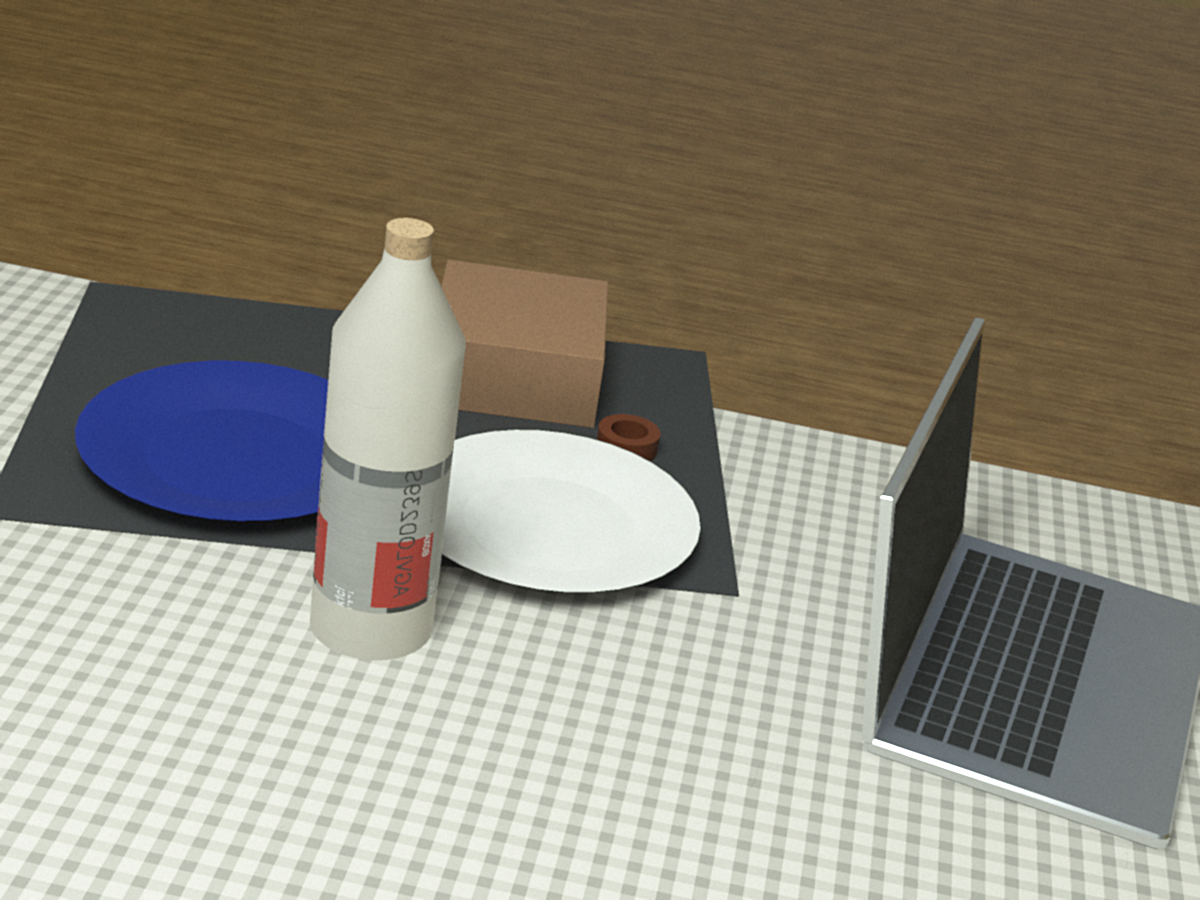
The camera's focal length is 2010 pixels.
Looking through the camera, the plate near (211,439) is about 5 ft away.
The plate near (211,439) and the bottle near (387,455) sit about 1 ft from each other.
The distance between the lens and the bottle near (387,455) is 4 ft.
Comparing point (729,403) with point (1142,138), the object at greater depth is point (1142,138).
